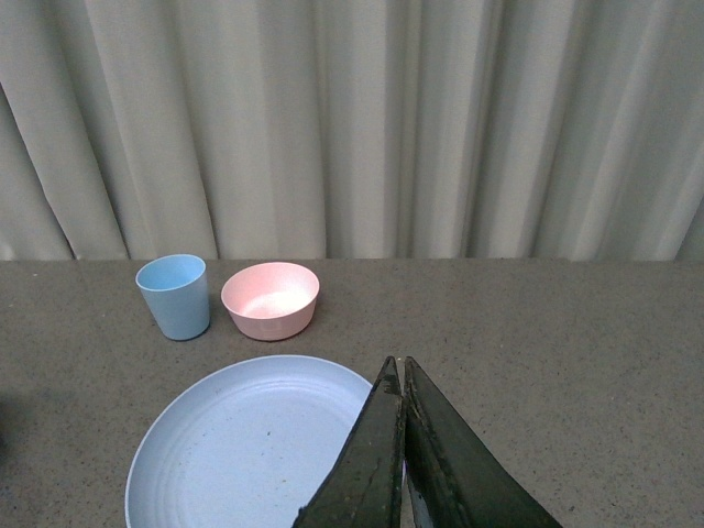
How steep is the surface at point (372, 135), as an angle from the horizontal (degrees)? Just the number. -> 89
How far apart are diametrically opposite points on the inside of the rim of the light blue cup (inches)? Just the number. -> 2.8
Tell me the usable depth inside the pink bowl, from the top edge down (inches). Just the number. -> 1.7
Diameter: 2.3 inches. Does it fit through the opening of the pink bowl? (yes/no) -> yes
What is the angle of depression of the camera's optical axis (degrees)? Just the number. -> 31
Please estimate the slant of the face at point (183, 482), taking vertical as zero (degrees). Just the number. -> 87
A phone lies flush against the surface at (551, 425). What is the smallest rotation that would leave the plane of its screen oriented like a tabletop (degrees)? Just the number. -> 0
